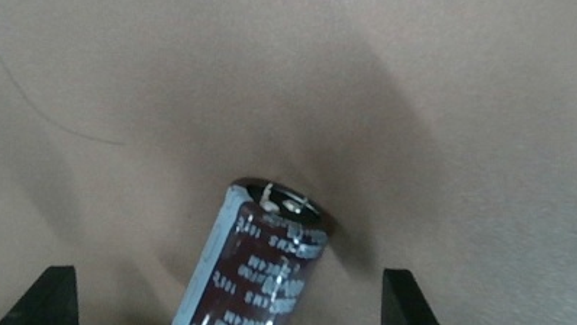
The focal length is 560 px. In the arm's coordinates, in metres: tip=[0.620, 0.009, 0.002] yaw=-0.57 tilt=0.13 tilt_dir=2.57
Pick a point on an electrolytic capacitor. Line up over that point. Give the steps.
Electrolytic capacitor: pixel (267, 240)
Spot straight below the gripper: (228, 302)
Error right in the image ≈ 0.014 m
Error up in the image ≈ 0.027 m
Image right, in the arm's axes = (cos(yaw), sin(yaw)) = (cos(-0.57), sin(-0.57)) = (0.842, -0.540)
Image up, in the arm's axes = (-sin(yaw), cos(yaw)) = (0.540, 0.842)
Move = error right × image right + error up × image up = 0.014 × (0.842, -0.540) + 0.027 × (0.540, 0.842) = (0.026, 0.015) m
Goal = tip + move = (0.620, 0.009) + (0.026, 0.015) = (0.646, 0.024) m
Distance to move = √(0.026² + 0.015²) = 0.030 m
Lined up to begin with (within 0.02 m)? 0.030 ≥ 0.02, so no
